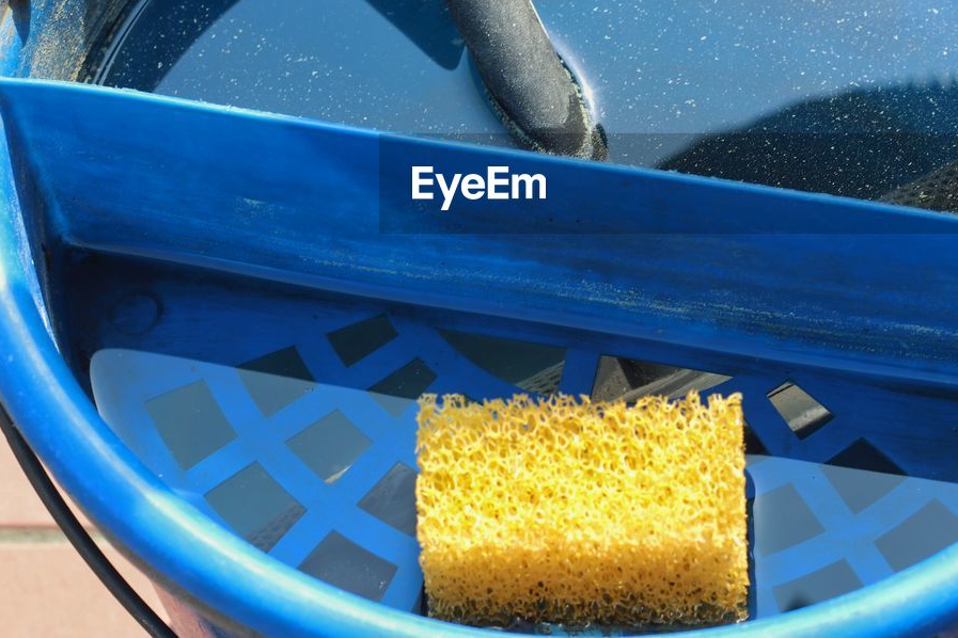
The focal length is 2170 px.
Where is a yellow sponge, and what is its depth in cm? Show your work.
Pixel: (582, 511)
Opposite edges: (418, 506), (743, 516)
Apparent span = sqrt((743 - 418)^2 + (516 - 506)^2) = 325 px
Physical span ≈ 8.4 cm
Distance from the camera = focal length * physical span / apparent span = 2170 * 8.4 / 325 = 56.1 cm
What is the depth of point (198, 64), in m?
0.653
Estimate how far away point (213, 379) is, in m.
0.601
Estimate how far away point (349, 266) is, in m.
0.601
